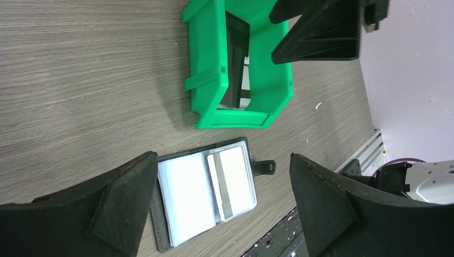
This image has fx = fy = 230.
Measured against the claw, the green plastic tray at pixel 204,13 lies left.
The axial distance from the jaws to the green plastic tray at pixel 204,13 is 18.8 centimetres.
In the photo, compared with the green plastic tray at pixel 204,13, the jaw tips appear lower.
